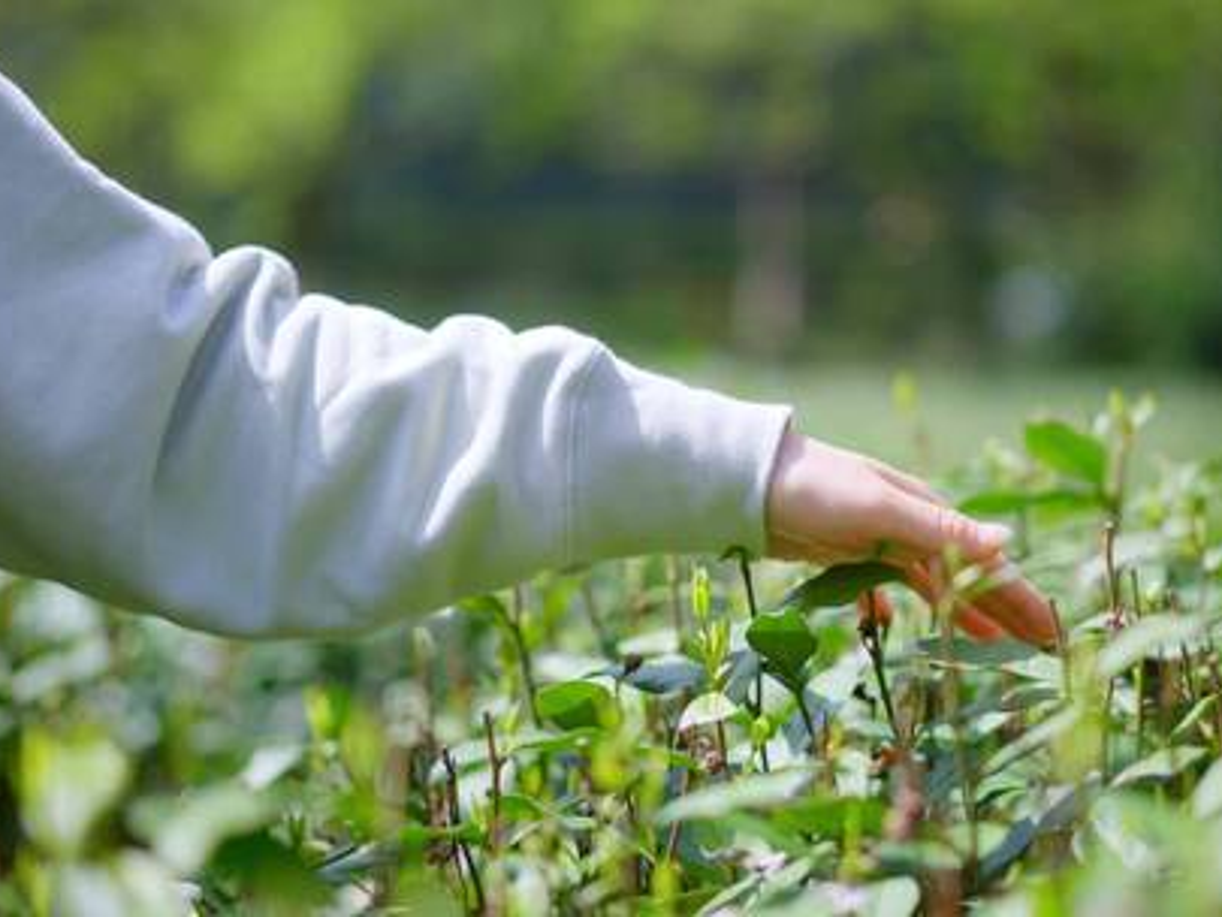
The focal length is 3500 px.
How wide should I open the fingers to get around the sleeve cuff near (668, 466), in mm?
93 mm
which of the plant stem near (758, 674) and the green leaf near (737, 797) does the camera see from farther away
the plant stem
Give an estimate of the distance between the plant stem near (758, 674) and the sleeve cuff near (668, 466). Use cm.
10.6 cm
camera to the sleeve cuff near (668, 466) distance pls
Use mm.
1630 mm
